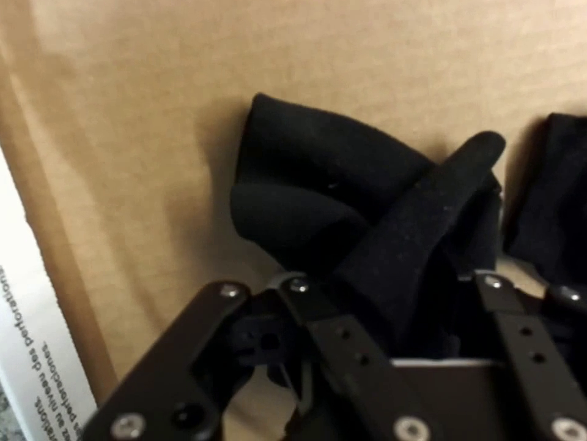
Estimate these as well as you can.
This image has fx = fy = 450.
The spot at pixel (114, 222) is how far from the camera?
That's 168 mm.
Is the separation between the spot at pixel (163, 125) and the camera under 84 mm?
No.
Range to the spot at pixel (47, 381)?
161 mm.
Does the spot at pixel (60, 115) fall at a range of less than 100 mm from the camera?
No.
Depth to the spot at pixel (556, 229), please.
That's 169 mm.
